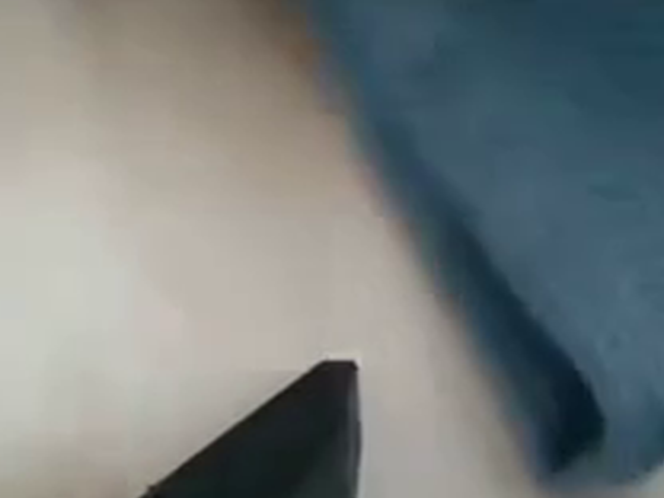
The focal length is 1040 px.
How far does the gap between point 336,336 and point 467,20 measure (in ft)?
0.14

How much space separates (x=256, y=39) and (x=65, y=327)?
1.66 inches

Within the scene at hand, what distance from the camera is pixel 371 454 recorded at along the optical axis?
120 millimetres

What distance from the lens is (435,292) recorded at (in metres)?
0.13

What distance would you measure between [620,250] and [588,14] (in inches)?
1.14

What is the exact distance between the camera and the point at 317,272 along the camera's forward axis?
12.5cm

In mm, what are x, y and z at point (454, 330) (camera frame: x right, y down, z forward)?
(15, 10, 125)

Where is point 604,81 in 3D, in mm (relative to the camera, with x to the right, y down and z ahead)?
(34, -21, 126)

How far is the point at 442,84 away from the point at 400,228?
0.061 ft

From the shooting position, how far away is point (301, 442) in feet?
0.28

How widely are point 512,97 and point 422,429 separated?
0.138 feet

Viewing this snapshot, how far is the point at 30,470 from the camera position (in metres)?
0.11

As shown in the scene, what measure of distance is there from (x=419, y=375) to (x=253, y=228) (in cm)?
2.6

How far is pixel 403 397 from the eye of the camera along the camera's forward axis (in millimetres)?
123

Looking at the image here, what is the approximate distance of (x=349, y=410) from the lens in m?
0.10

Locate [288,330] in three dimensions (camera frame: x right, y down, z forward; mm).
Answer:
(-5, 9, 122)

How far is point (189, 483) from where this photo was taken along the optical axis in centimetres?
7.8

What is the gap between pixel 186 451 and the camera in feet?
0.38
